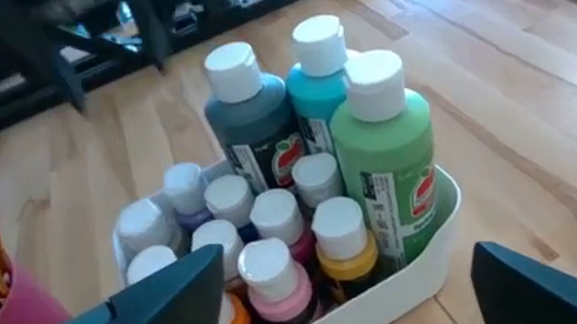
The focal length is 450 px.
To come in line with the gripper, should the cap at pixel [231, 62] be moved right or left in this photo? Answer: Right
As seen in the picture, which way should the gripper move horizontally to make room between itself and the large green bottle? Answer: Left
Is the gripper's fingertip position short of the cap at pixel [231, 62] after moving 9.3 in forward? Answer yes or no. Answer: No
